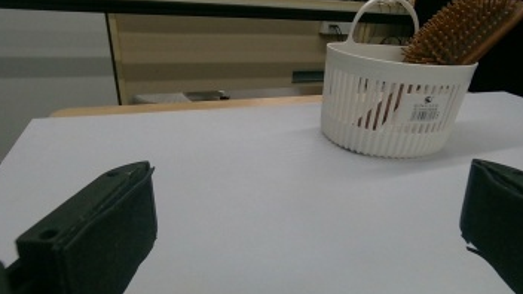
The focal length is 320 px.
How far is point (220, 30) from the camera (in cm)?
138.3
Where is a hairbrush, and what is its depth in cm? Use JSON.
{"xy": [468, 25], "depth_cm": 34.2}
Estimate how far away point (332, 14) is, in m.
1.210
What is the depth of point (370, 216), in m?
0.253
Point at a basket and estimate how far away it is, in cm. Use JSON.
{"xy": [392, 98], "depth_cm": 30.6}
